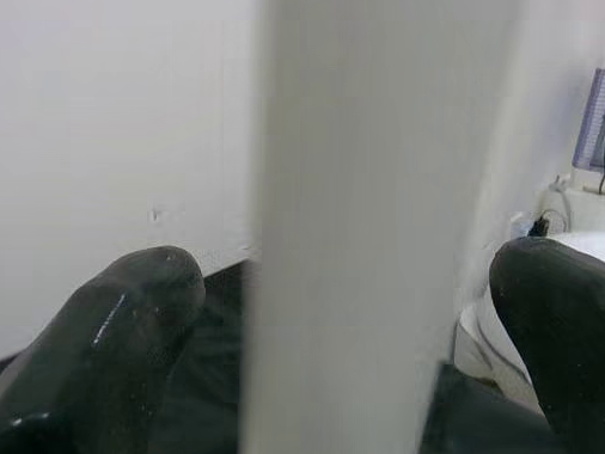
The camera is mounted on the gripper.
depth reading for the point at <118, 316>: 6.8 centimetres
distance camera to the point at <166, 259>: 9.0 centimetres
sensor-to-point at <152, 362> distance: 7.2 centimetres
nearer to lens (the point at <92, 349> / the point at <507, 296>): The point at <92, 349>
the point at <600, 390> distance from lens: 6.6 centimetres
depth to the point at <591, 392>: 6.8 centimetres
